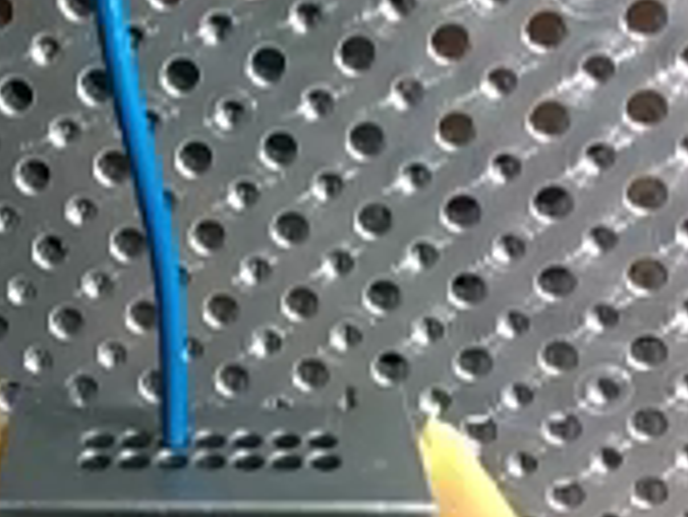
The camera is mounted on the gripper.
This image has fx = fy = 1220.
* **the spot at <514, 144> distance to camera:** 11.1 in.
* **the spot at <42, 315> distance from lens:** 12.0 in.
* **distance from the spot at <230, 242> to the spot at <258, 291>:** 0.6 in.
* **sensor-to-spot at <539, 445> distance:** 12.4 in.
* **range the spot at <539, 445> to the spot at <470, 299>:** 1.7 in.
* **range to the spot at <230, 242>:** 11.6 in.
